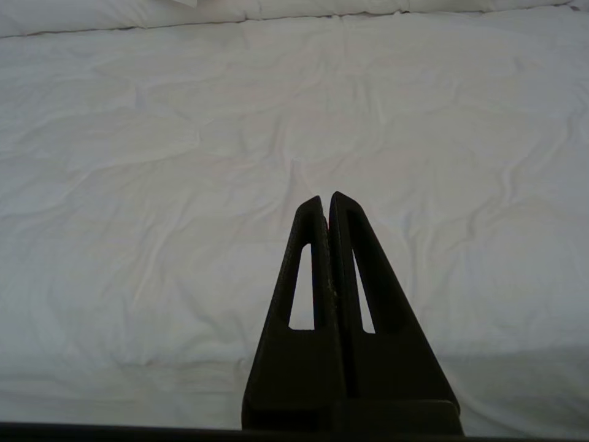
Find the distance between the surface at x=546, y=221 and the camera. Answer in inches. 19.3
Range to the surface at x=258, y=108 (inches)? 28.3
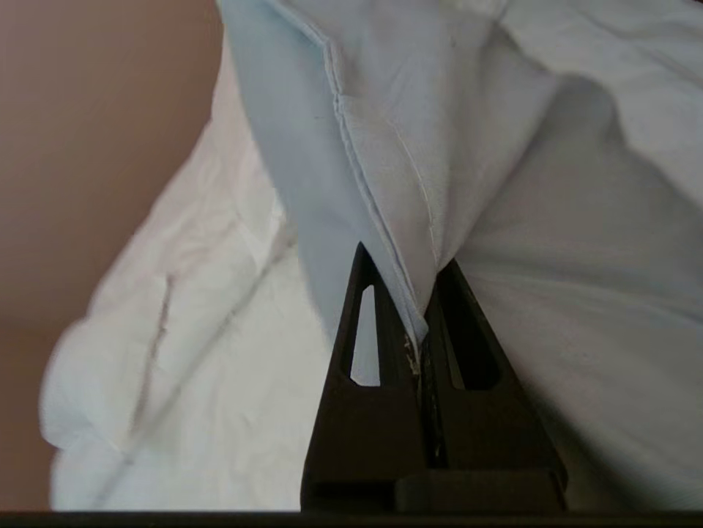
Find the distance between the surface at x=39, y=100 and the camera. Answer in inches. 81.7
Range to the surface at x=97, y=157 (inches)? 90.4
